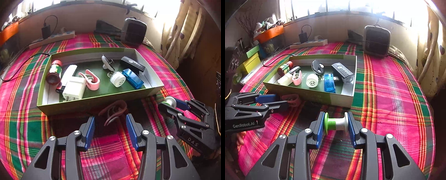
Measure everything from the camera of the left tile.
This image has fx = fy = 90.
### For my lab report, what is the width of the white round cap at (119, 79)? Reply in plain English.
Something like 1.0 inches.

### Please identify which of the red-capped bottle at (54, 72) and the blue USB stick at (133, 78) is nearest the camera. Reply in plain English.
I'd say the red-capped bottle.

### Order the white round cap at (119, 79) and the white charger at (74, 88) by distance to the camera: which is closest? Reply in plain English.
The white charger is nearer.

